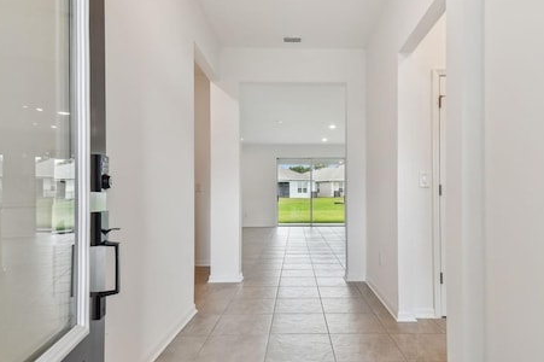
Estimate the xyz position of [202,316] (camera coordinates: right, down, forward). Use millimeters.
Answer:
(-583, 1153, 3130)

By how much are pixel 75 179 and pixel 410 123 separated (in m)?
2.62

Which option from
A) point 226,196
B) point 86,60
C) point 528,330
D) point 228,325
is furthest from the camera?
point 226,196

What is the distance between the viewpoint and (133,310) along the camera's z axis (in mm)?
2022

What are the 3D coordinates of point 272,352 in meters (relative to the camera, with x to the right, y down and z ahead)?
(0.00, 1.12, 2.36)

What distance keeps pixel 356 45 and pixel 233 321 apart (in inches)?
126

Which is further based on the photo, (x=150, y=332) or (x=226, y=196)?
(x=226, y=196)

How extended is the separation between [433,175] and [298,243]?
201 inches

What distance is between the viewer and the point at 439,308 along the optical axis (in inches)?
116

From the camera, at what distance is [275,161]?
1129cm

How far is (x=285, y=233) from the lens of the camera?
9.67 metres

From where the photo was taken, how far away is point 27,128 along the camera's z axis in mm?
770

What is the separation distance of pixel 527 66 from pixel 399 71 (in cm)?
157

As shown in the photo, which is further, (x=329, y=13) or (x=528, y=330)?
(x=329, y=13)

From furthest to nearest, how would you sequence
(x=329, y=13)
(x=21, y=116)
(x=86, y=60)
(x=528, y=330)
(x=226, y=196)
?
1. (x=226, y=196)
2. (x=329, y=13)
3. (x=528, y=330)
4. (x=86, y=60)
5. (x=21, y=116)

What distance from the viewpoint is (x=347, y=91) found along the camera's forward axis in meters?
4.31

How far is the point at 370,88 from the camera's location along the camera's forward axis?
3968mm

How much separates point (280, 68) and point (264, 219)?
289 inches

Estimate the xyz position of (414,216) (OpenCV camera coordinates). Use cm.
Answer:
(117, 29, 291)

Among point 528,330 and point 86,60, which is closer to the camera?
point 86,60

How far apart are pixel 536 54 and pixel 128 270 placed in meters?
2.09

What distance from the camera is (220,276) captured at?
4330 millimetres

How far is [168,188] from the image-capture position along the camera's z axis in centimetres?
261
